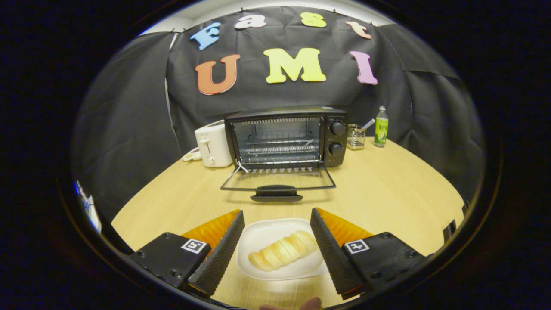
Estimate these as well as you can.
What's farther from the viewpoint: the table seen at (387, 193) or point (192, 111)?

point (192, 111)

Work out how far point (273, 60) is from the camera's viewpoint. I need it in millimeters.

630 millimeters

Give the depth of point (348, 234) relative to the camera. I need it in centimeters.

8.4 centimeters

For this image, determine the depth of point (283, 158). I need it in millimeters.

419 millimeters

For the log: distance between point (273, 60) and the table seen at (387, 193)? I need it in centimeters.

90.9 centimeters

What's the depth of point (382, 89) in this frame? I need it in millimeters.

621 millimeters

